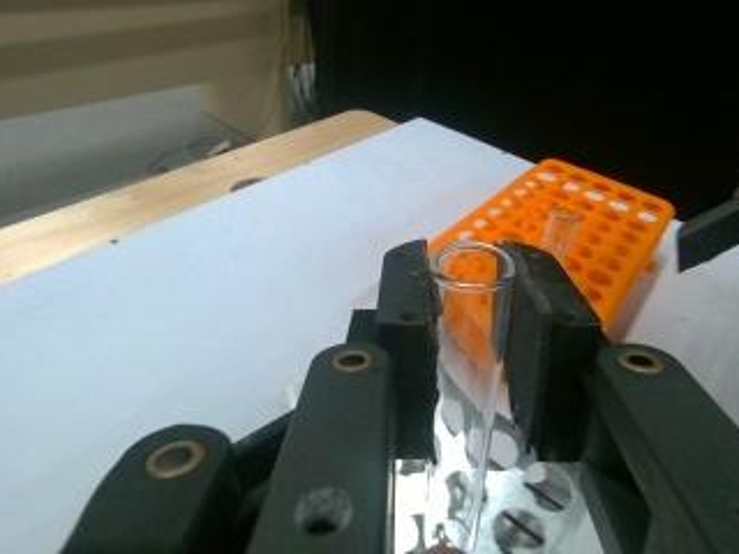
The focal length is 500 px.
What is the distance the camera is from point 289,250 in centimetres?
40.1

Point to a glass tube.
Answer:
(469,335)

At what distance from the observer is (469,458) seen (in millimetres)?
103

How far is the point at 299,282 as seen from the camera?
370mm

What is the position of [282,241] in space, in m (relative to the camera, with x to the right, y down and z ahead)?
(-0.069, -0.029, 0.410)

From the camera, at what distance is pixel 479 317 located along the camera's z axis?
92mm

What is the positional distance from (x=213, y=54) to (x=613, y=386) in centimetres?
179.4

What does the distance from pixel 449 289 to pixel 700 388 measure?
4.3 centimetres

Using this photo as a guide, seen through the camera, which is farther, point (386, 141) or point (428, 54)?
point (428, 54)

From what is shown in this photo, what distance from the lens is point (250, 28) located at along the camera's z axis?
1658 millimetres

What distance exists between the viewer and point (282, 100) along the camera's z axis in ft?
5.890

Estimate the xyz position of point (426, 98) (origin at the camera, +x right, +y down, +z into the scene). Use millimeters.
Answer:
(159, -498, 1378)

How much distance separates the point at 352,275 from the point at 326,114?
121.5 centimetres

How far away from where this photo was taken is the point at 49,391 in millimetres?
286

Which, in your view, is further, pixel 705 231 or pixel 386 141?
pixel 386 141

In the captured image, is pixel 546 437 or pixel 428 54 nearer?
pixel 546 437

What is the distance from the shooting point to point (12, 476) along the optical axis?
0.248 metres

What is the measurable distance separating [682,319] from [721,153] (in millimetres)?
750
